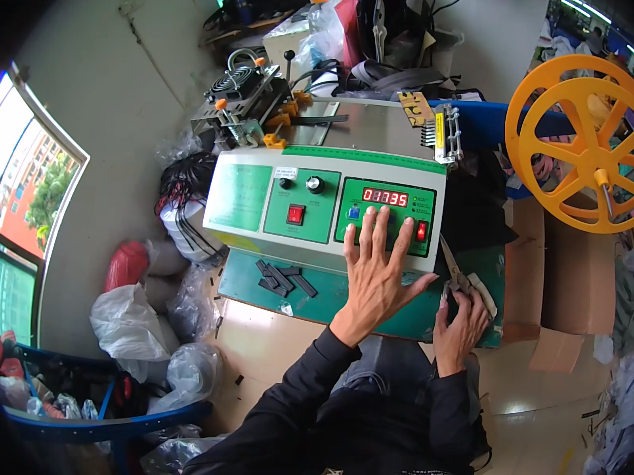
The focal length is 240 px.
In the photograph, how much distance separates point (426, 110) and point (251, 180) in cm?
33.6

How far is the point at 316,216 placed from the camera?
361 millimetres

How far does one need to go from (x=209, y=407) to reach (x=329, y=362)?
3.817 feet

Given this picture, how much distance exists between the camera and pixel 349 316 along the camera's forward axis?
0.321 metres

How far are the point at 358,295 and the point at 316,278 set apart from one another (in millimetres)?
159

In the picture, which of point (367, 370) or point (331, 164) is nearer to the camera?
point (331, 164)

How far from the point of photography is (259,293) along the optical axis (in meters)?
0.483

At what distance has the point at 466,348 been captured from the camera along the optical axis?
0.329 meters

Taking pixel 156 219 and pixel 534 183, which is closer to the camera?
pixel 534 183

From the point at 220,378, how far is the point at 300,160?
1.186 m

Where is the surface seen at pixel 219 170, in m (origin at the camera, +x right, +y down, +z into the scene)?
(-0.184, -0.125, 0.422)

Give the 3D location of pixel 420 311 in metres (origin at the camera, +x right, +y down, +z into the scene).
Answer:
(0.188, 0.136, 0.402)

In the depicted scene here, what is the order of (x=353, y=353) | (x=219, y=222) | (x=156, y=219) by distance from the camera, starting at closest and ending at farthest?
(x=353, y=353) → (x=219, y=222) → (x=156, y=219)

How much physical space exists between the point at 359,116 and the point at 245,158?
1.271 feet

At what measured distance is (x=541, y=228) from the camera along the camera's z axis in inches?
21.65

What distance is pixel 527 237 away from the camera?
57.9 cm

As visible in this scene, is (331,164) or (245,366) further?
(245,366)

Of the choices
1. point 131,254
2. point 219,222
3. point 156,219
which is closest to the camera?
point 219,222

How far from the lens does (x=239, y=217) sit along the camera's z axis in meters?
0.400

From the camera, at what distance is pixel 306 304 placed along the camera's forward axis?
0.458 metres

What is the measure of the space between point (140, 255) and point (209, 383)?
720 mm

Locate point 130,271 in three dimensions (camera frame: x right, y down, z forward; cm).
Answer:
(-94.8, 16.2, 95.5)

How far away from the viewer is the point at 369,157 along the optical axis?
0.347 meters
